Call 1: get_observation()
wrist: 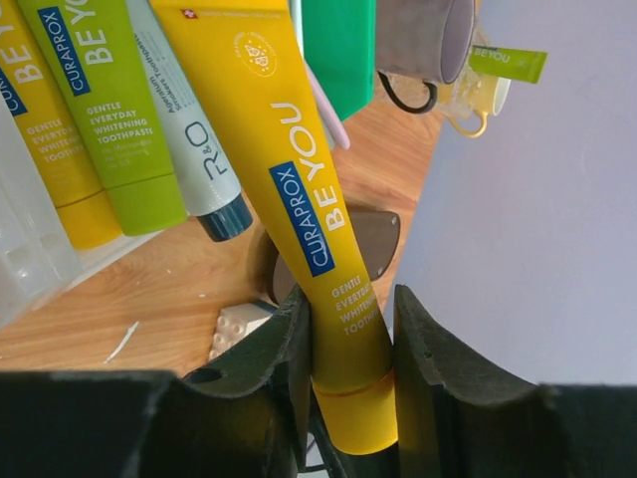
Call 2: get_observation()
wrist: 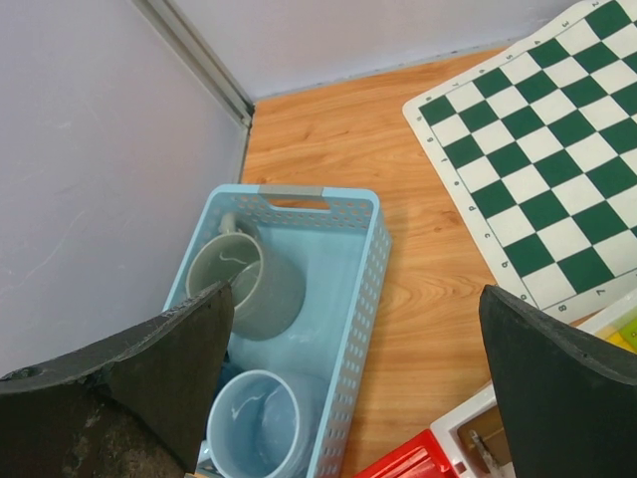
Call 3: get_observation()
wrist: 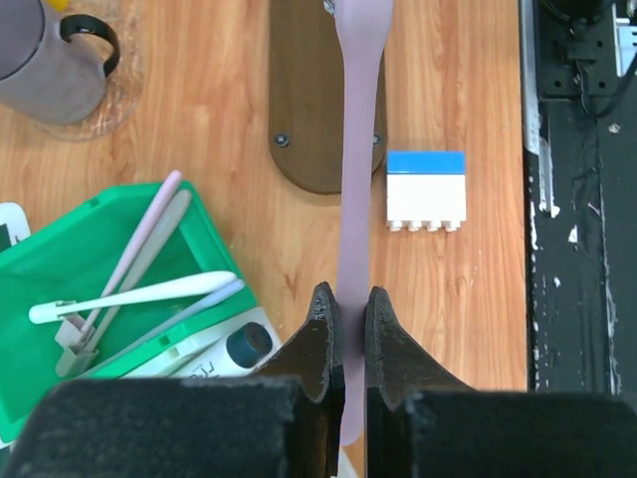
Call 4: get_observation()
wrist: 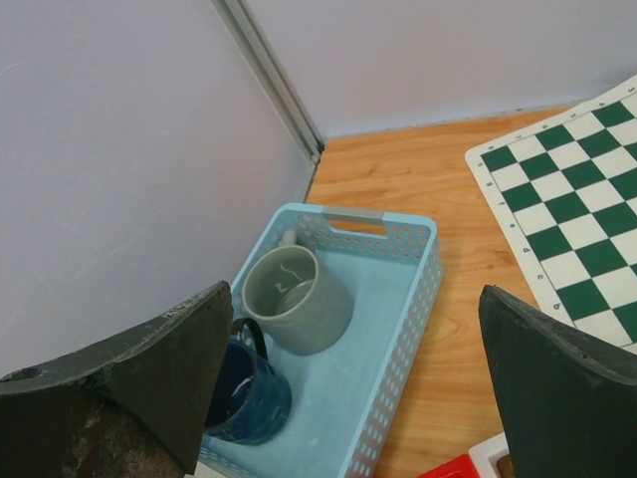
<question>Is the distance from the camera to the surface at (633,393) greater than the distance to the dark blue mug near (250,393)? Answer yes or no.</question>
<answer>no</answer>
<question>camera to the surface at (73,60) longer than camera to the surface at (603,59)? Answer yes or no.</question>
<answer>no</answer>
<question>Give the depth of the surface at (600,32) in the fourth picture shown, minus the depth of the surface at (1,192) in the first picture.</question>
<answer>0.343 m</answer>
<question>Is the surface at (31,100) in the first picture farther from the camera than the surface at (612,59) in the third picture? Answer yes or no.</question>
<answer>no</answer>
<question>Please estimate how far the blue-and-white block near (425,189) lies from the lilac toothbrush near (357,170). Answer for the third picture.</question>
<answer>~0.261 m</answer>
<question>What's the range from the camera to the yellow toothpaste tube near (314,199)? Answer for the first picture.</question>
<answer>~0.111 m</answer>
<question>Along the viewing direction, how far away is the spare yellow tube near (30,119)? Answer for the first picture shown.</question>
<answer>~0.177 m</answer>
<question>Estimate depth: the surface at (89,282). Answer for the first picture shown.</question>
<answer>~0.269 m</answer>
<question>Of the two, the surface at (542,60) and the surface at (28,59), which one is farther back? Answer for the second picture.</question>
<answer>the surface at (542,60)</answer>
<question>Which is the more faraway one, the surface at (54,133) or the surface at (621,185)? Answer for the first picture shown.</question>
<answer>the surface at (621,185)</answer>
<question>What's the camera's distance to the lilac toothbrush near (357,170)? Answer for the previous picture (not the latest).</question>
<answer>~0.098 m</answer>
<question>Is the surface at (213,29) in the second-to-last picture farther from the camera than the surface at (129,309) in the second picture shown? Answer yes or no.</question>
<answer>no</answer>
